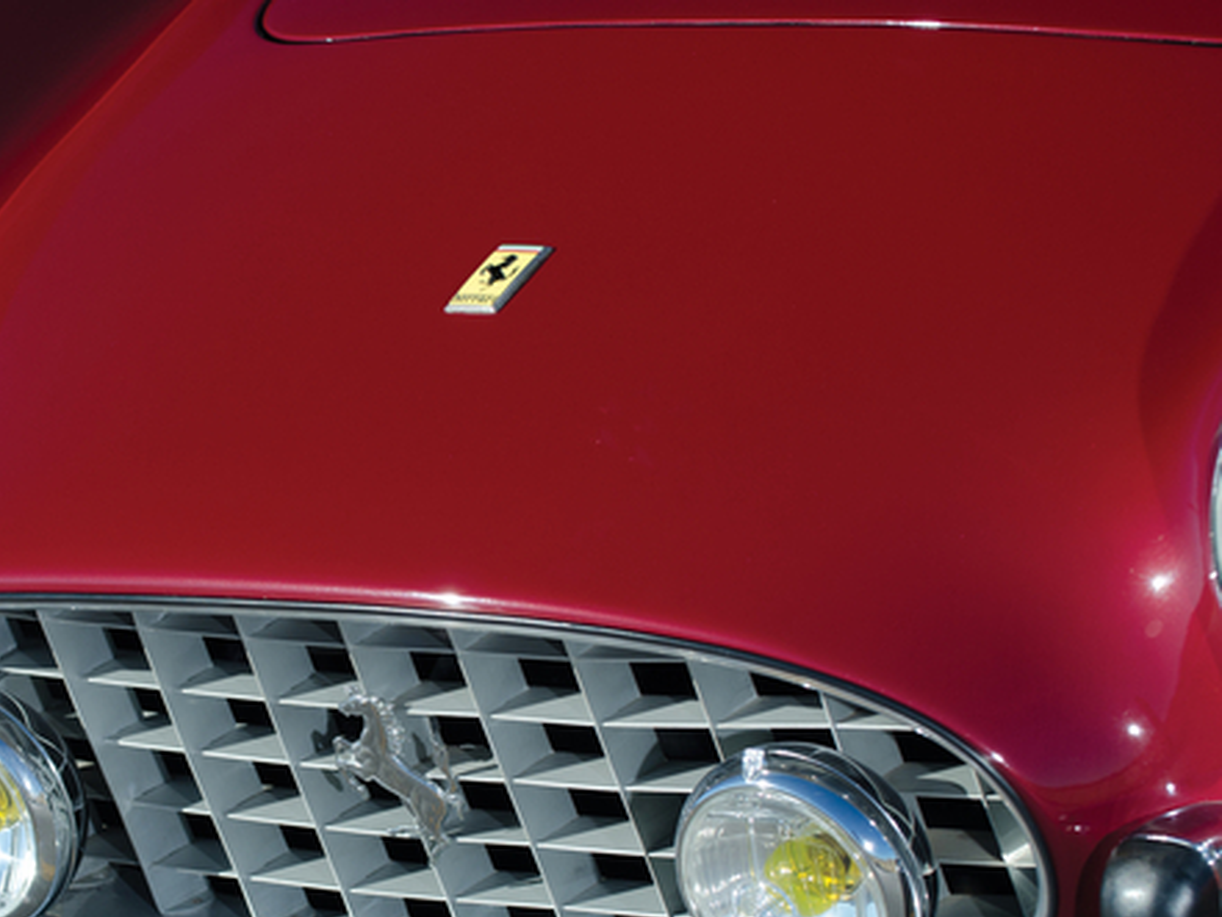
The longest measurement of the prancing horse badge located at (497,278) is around 0.07 m.
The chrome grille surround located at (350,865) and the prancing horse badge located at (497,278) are 0.33 m apart.
